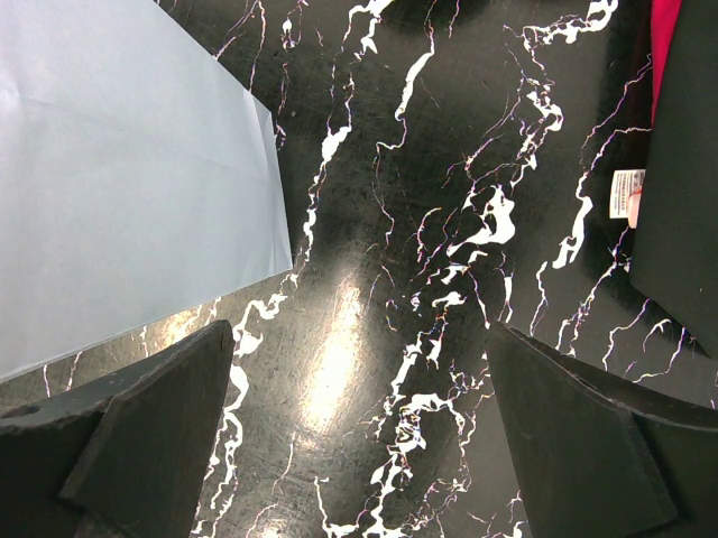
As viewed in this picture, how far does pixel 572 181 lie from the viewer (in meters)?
0.297

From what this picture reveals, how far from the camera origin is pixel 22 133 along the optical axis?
0.091m

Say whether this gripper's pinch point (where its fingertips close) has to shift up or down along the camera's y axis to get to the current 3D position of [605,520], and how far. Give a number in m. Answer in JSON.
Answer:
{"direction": "down", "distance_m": 0.024}

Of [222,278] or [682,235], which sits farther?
[682,235]

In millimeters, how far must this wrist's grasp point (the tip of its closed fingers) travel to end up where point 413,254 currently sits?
168

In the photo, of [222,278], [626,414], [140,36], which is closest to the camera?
[626,414]

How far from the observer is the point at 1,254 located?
0.279ft

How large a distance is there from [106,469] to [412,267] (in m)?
0.250

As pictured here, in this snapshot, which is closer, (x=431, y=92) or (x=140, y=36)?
(x=140, y=36)

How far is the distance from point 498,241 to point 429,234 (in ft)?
0.158

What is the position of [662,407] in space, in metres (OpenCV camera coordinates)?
(0.052, 0.023, 0.075)

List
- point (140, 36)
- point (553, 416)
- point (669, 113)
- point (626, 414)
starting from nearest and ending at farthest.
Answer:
point (626, 414) < point (553, 416) < point (140, 36) < point (669, 113)

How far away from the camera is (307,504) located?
33.6 cm

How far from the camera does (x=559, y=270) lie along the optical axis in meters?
0.304

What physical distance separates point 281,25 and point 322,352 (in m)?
0.230

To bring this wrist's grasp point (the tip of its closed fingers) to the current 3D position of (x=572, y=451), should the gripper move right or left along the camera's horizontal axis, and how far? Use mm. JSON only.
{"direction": "right", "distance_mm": 44}

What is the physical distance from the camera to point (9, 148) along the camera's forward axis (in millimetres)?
88

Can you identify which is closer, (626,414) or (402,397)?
(626,414)

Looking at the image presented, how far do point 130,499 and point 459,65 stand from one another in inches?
11.78

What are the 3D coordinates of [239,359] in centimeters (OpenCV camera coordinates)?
(-9.2, 6.4, 32.6)

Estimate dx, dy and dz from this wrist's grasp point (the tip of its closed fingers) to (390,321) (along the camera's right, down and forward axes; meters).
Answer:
(0.022, 0.015, 0.166)

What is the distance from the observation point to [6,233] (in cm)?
8.6

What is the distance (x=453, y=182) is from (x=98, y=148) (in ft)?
0.761

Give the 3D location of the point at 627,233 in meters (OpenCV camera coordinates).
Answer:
(0.181, -0.027, 0.298)

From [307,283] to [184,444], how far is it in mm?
211

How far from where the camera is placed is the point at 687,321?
10.35 inches

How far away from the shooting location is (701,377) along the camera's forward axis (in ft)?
1.002
